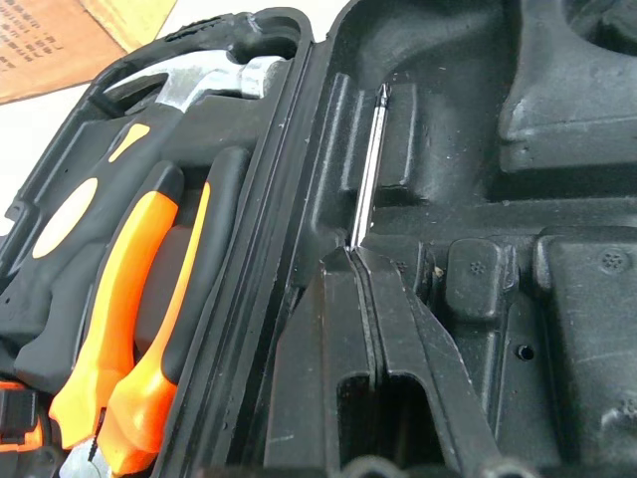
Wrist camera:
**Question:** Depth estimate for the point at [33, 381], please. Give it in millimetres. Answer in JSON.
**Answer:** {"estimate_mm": 123}

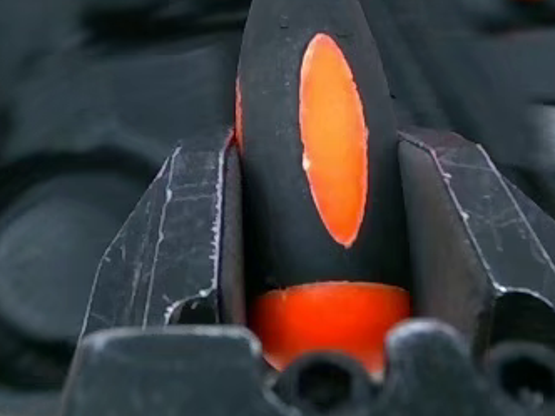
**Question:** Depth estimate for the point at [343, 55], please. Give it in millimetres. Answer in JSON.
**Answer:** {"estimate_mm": 95}

